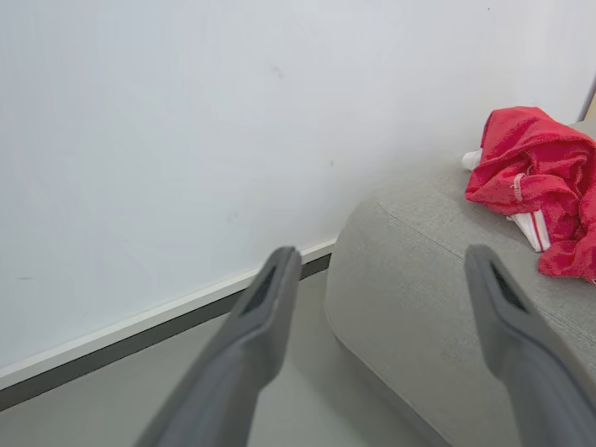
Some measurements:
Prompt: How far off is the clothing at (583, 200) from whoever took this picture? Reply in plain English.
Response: Somewhere near 386 millimeters.

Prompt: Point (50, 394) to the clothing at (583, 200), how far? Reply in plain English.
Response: It's about 759 millimeters.

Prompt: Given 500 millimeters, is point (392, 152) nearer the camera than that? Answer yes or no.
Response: no

